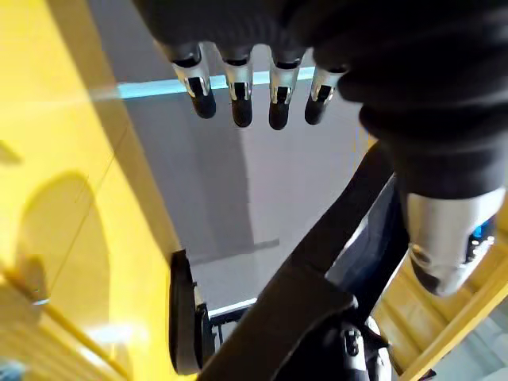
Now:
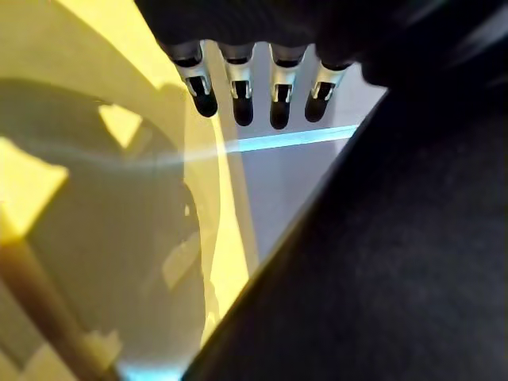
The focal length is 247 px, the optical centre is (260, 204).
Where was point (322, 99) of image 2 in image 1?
on the gripper
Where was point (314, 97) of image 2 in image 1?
on the gripper
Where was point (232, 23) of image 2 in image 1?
on the gripper
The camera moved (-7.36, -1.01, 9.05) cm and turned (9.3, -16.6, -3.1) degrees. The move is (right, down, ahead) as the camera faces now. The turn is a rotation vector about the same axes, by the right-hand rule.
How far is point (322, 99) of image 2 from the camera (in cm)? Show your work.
Same point in image 1: it moves with the camera, so can't triangulate
Depth by eye ≈ 15.4 cm
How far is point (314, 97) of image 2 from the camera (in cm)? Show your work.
Same point in image 1: it moves with the camera, so can't triangulate
Depth by eye ≈ 15.4 cm
